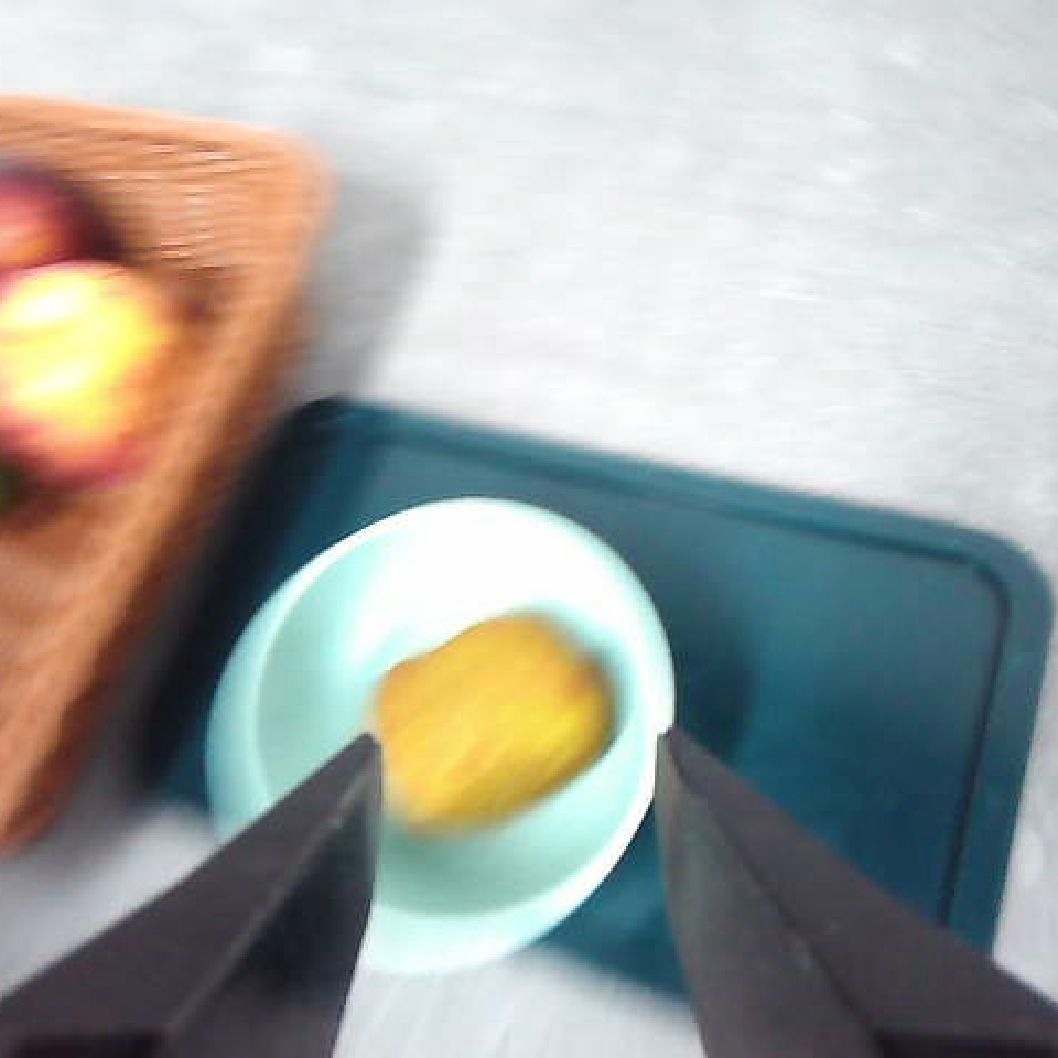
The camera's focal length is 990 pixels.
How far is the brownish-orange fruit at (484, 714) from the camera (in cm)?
26.8
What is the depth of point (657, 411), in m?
0.348
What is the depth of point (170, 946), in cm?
7.7
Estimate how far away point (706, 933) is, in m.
0.099
